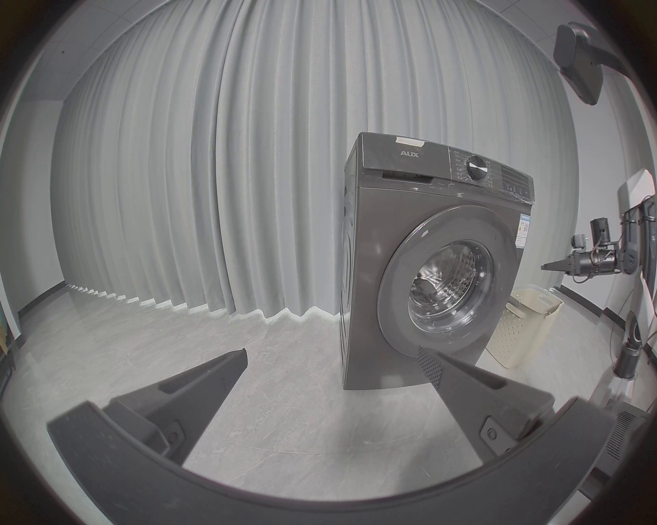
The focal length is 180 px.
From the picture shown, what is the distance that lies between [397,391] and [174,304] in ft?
4.93

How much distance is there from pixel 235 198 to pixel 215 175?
0.527 feet

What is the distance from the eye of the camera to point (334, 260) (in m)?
0.95

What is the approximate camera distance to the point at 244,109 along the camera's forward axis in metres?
0.68

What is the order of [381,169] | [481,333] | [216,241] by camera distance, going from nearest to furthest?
[381,169], [481,333], [216,241]

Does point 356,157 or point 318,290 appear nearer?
point 356,157

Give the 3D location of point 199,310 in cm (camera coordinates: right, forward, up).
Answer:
(-90.4, 106.5, -34.2)

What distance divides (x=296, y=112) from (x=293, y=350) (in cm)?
117.2

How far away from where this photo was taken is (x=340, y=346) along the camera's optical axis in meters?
0.85

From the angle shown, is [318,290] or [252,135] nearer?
[252,135]

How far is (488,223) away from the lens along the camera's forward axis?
14.81 inches

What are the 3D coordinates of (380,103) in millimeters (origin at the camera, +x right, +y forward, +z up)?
(270, 689, 802)

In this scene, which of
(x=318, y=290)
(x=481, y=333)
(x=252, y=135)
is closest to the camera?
(x=481, y=333)

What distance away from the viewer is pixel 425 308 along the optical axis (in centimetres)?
59.1

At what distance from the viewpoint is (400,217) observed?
14.93 inches

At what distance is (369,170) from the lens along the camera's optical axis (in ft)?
1.12

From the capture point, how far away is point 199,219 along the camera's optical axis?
33.40 inches

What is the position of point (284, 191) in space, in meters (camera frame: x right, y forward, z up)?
(-0.212, 0.838, 0.351)

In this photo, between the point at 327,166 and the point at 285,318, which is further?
the point at 285,318

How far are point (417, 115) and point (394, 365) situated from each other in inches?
45.75

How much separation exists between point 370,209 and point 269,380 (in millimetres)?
754

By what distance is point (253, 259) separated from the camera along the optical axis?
94.5 centimetres

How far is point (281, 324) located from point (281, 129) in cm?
106.5
